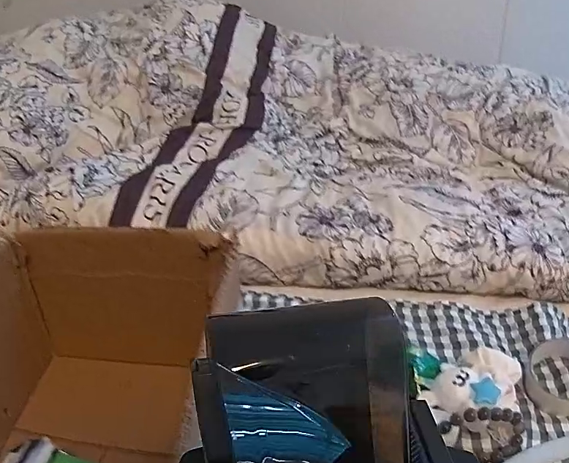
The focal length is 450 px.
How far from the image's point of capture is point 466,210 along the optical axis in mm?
566

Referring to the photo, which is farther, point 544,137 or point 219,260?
point 544,137

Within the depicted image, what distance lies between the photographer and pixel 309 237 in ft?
1.770

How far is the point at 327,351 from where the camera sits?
94mm

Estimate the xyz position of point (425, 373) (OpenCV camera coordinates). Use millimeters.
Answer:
(126, 126, 377)

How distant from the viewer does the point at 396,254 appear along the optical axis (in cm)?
52.1

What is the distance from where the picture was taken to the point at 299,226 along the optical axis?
554 mm

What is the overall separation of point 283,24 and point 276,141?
21.96 inches

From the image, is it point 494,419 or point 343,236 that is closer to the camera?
point 494,419

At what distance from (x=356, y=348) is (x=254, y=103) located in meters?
0.777

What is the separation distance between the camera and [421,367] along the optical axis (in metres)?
0.382

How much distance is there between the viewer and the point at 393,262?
0.521 metres

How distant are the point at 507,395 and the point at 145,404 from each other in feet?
1.056

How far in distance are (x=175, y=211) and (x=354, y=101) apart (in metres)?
0.429

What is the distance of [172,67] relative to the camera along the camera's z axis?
78.2cm

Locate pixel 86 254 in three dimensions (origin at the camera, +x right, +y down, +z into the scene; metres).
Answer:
(-0.171, 0.015, 0.363)

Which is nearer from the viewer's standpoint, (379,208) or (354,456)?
(354,456)
